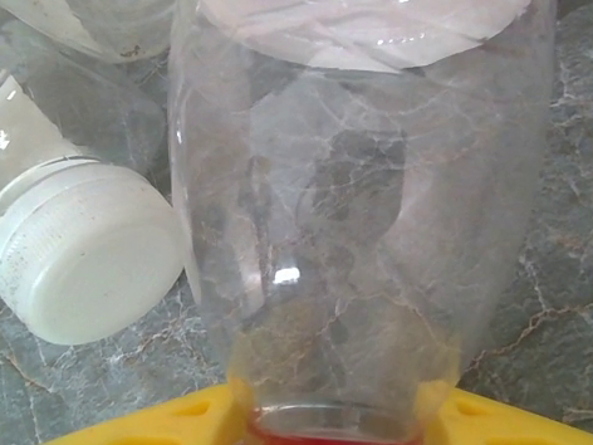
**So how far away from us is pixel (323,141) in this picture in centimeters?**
7.1 cm

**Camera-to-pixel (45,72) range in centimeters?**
11.1 cm

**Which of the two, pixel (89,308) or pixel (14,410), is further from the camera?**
Pixel (14,410)

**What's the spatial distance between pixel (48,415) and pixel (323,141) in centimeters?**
13.0 cm

